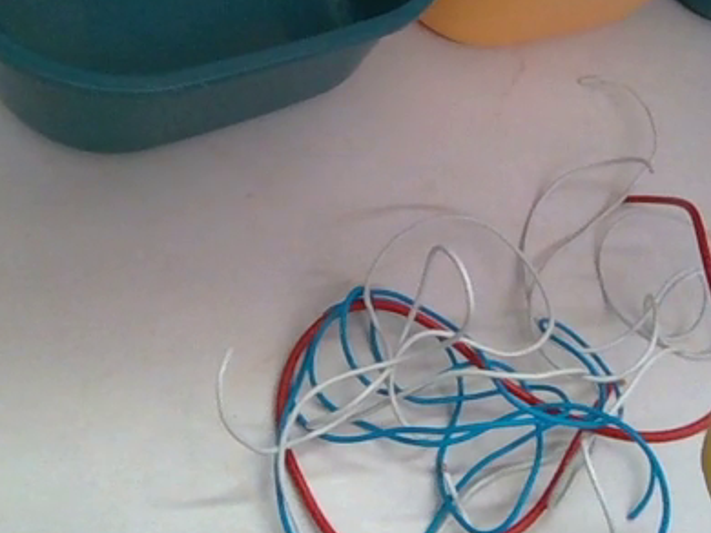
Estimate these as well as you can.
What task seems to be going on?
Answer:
It may be sorting the tangled wires into containers, though no action is clearly visible.
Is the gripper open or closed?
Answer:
Can't tell; it isn't clearly in view
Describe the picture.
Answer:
A tangle of red, blue and white wires lies on a pale surface, with a teal bin and part of an orange container near the top.
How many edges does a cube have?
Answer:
Twelve
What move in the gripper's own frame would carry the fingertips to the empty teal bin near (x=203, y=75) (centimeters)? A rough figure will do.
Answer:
To get to the empty teal bin near (x=203, y=75): 4 cm left, 1 cm up and 12 cm forward.
